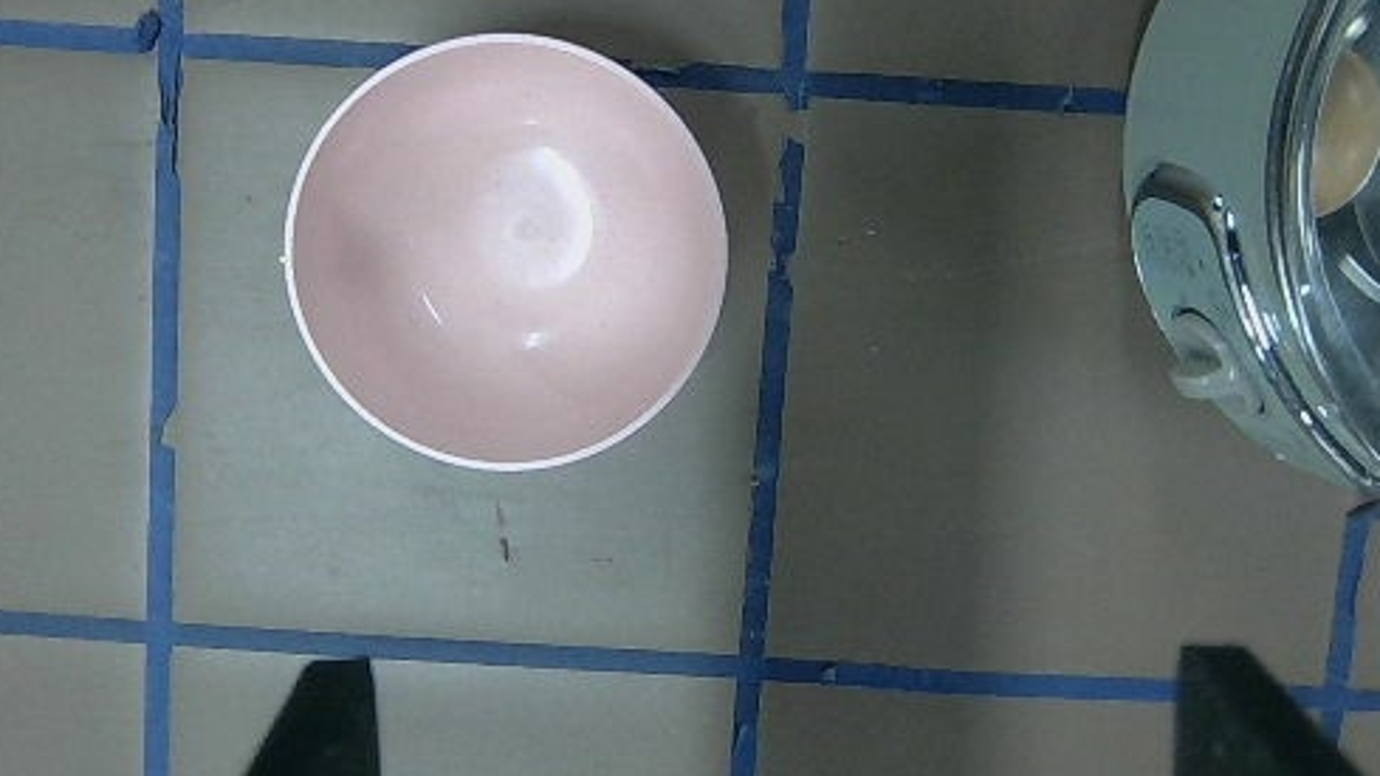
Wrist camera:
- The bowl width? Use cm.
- 15.1 centimeters
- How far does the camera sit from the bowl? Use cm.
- 50.3 centimeters
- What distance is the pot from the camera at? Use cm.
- 43.0 centimeters
